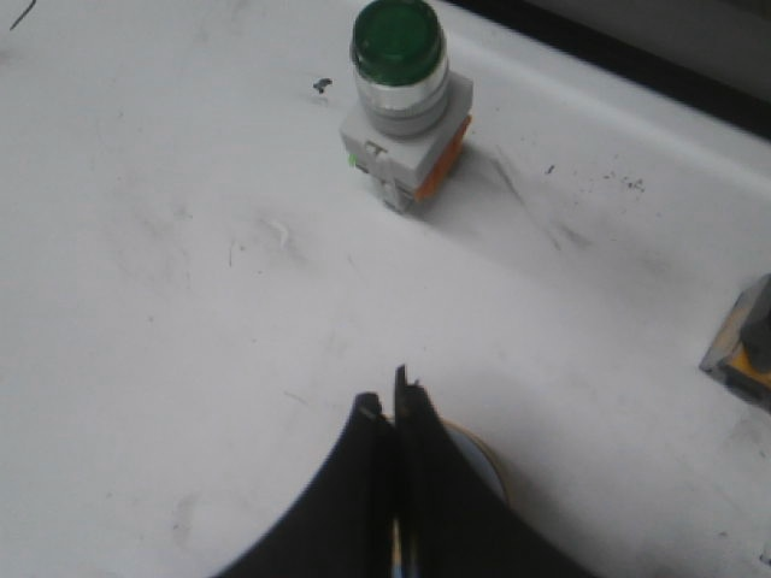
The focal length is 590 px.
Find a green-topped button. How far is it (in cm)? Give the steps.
Location: (398, 33)
Edges: (353, 43), (441, 43)
Apparent size = 441 - 353 = 88 px
True size ~ 2.4 cm
Depth = focal length * true size / apparent size = 590 * 2.4 / 88 = 16.1 cm
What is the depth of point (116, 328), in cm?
22.9
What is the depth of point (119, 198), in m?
0.246
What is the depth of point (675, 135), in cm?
23.1
